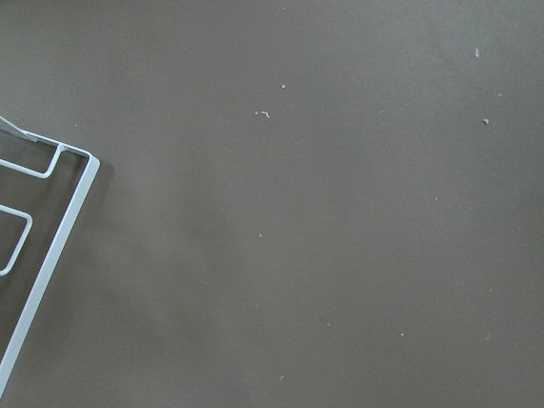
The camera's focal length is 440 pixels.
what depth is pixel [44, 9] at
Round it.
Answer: 0.36 m from the camera.
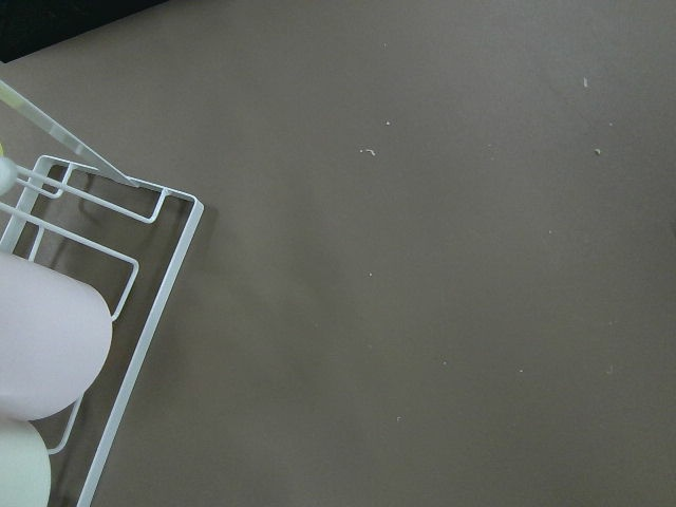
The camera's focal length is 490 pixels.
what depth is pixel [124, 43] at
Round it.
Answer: 0.40 m from the camera.
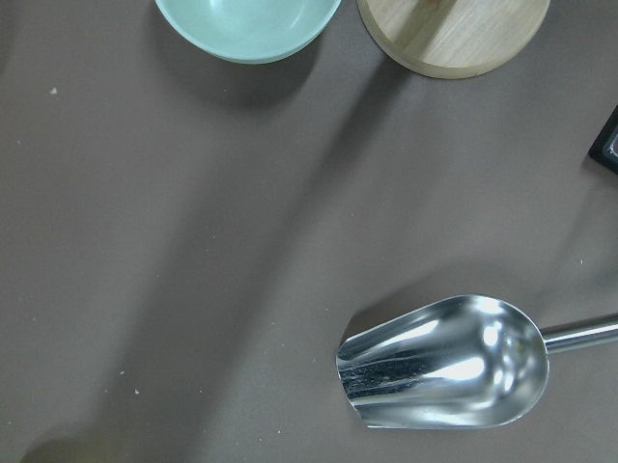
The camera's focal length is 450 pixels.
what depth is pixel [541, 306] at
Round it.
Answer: 0.35 m from the camera.
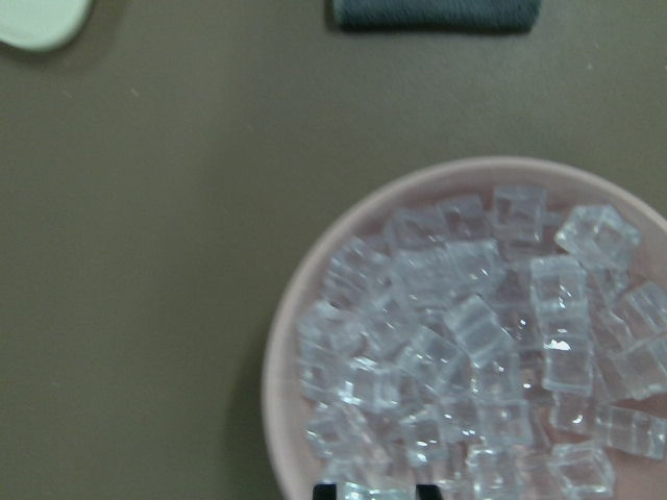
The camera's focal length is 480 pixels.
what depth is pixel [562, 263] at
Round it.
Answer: 0.23 m from the camera.
